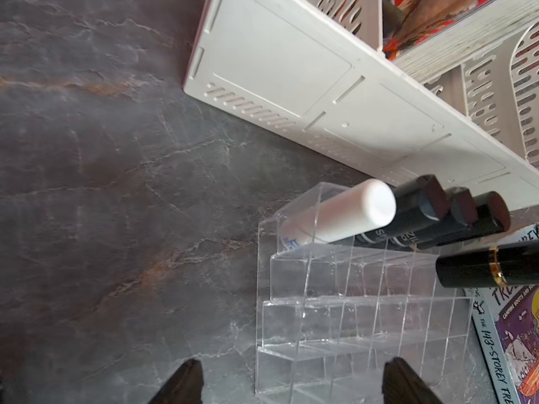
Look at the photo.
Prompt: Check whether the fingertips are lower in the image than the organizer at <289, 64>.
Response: Yes.

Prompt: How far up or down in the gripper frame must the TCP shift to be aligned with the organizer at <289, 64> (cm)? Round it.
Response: For the arm to point straight at the organizer at <289, 64>, its up/down shift in the gripper's own frame is 8 cm up.

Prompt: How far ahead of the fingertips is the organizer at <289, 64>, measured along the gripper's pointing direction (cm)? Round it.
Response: Measured along the approach axis, the fingertips are short of the organizer at <289, 64> by 11 cm.

